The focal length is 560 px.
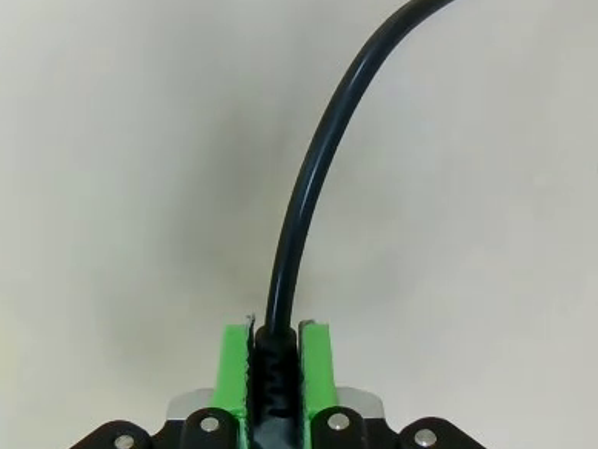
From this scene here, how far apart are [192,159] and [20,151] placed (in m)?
0.08

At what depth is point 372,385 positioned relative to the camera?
0.27 m

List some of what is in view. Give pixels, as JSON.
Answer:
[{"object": "black cable", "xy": [312, 166]}]

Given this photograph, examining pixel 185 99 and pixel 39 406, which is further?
pixel 39 406

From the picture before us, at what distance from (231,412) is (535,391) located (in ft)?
0.75

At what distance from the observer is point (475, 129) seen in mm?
238

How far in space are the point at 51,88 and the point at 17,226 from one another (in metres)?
0.07

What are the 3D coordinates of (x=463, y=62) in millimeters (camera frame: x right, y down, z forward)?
(73, -70, 229)

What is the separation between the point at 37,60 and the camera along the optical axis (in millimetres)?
212

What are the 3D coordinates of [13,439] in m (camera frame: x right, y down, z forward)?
(-0.151, 0.117, 0.256)

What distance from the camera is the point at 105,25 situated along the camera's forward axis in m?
0.21

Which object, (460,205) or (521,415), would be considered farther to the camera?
(521,415)

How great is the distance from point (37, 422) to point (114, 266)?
0.331ft

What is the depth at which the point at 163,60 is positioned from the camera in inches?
8.57

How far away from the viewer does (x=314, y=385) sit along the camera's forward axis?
0.12 m

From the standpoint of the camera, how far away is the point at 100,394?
0.832 ft

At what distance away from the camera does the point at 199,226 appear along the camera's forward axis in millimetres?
237
